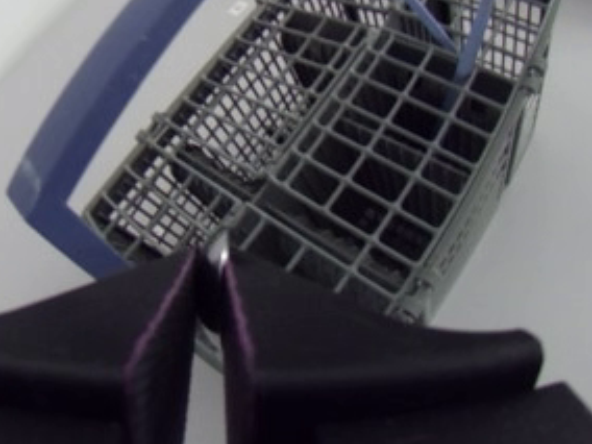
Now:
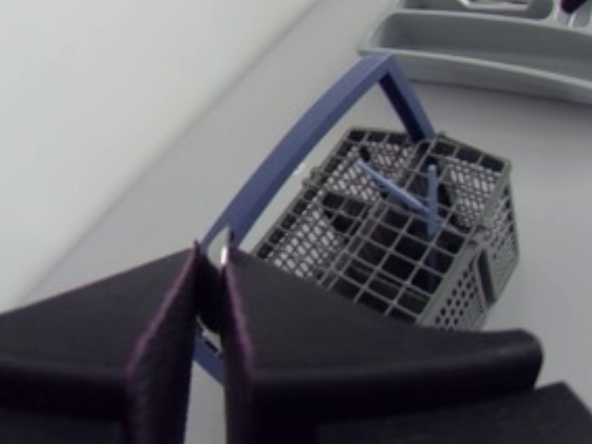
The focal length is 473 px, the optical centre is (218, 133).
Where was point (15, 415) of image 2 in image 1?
on the gripper
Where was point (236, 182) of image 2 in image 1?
hidden
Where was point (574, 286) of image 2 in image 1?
out of view
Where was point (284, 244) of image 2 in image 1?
[230, 84]
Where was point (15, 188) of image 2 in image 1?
out of view
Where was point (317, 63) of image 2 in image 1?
out of view
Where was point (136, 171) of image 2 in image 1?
[46, 20]
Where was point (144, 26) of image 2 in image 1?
out of view
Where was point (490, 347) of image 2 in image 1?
on the gripper
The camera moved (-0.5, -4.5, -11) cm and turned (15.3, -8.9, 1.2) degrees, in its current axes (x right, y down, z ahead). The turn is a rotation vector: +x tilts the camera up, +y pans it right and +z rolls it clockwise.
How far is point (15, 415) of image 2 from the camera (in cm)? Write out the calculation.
Same point in image 1: it moves with the camera, so can't triangulate
Estimated depth: about 4.0 cm
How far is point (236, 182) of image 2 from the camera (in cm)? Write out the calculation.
Same point in image 1: hidden, so can't triangulate
Estimated depth: about 61.8 cm
